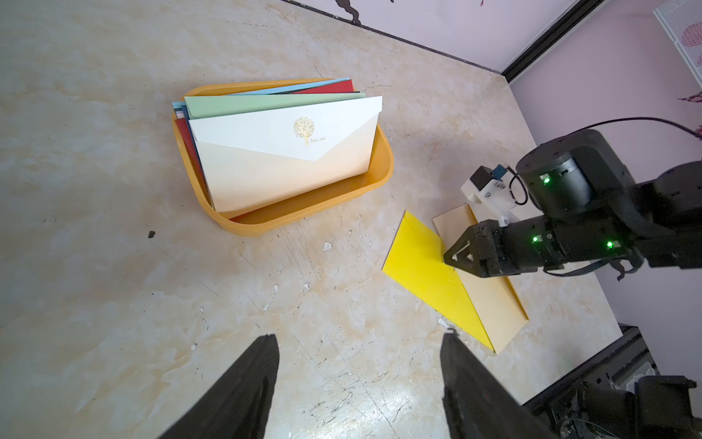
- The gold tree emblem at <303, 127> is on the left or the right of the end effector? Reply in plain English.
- To bring the tool in line with the gold tree emblem at <303, 127>, nudge it left.
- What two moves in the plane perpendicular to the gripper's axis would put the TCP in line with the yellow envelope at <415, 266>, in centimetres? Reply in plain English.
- The in-plane displacement from the gripper axis to the yellow envelope at <415, 266> amounts to 9.6 cm to the right and 15.5 cm down.
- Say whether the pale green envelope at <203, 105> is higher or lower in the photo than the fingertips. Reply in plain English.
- In the photo, the pale green envelope at <203, 105> appears higher than the fingertips.
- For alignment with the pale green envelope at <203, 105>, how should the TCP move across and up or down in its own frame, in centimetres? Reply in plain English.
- To line the gripper up with the pale green envelope at <203, 105> in its own frame, it should move 14.2 cm to the left and 6.6 cm up.
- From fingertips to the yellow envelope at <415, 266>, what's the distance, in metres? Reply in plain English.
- The yellow envelope at <415, 266> sits 0.301 m from the gripper's fingertips.
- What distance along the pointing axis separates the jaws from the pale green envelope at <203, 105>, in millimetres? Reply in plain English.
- Along where the gripper points, the separation between its tips and the pale green envelope at <203, 105> is 187 mm.
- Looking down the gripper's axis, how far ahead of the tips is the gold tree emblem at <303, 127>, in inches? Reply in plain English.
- Looking down the gripper's axis, the fingertips are behind the gold tree emblem at <303, 127> by 8.6 in.
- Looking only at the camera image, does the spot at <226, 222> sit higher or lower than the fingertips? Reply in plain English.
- The spot at <226, 222> is higher in the camera image.
